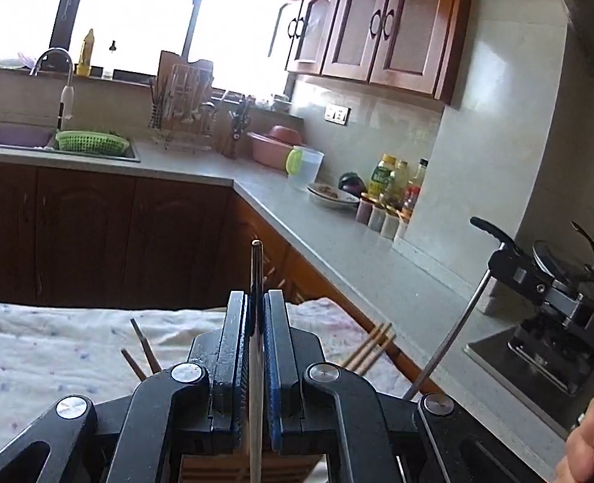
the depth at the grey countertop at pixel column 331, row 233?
1.08 meters
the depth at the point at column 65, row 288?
1.21 meters
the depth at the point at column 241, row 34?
1.81 meters
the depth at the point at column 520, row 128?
0.77 meters
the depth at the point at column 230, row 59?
1.83 meters
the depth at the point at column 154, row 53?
1.62 meters
